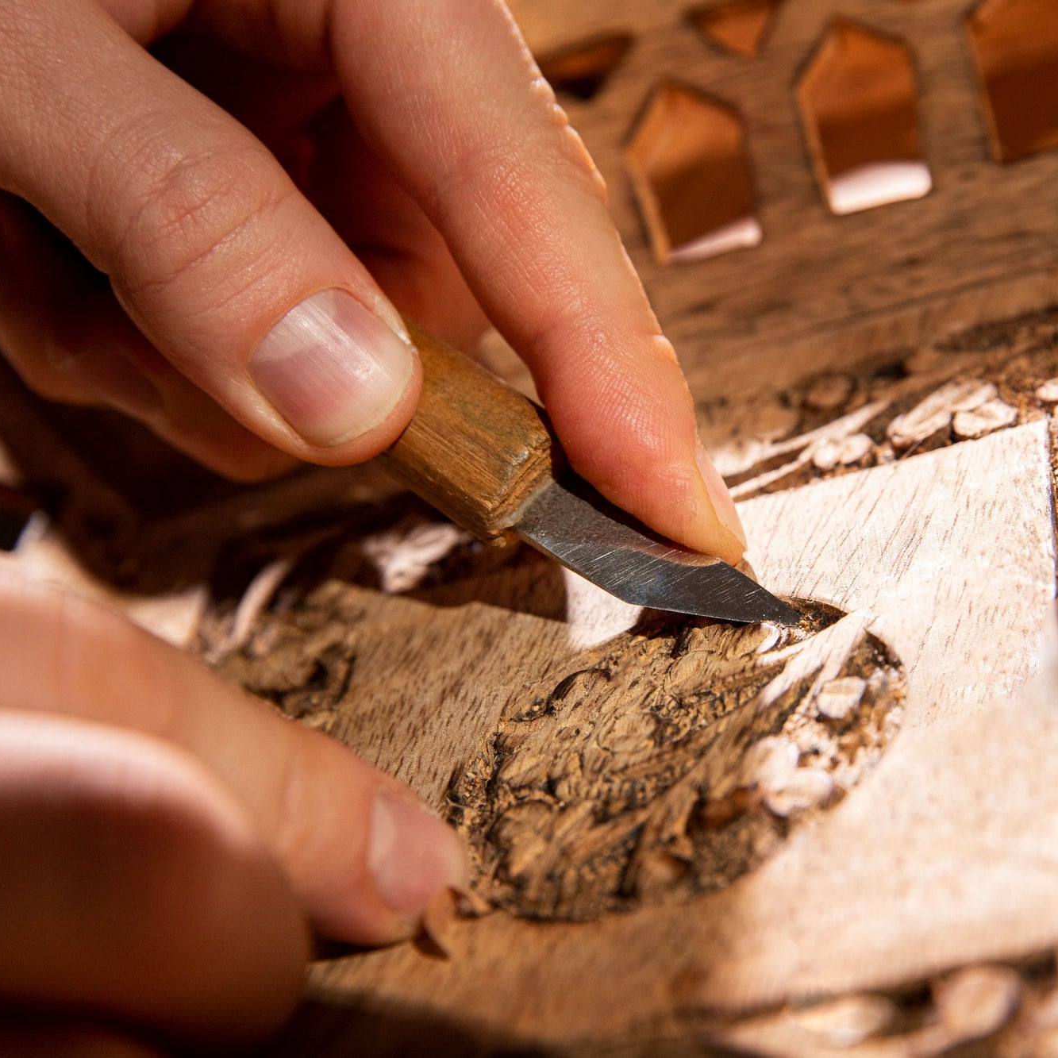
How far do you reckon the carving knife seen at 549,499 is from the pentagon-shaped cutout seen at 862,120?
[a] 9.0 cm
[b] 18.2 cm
[a]
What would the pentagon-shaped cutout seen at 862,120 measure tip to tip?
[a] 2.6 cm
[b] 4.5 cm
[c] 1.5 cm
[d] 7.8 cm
[a]
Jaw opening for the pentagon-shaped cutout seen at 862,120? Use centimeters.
1.6 cm
